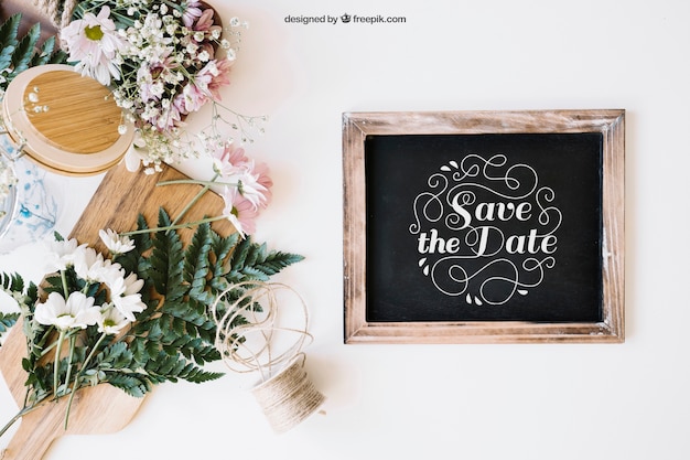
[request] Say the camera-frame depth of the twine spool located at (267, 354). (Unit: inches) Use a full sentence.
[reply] In this image, the depth of the twine spool located at (267, 354) is roughly 24.9 inches.
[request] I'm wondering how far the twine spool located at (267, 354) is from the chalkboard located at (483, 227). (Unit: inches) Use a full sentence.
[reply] A string stretched from the chalkboard located at (483, 227) to the twine spool located at (267, 354) would measure 9.0 inches.
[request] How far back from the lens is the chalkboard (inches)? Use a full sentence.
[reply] Judging by eye, the chalkboard is 24.6 inches from the camera.
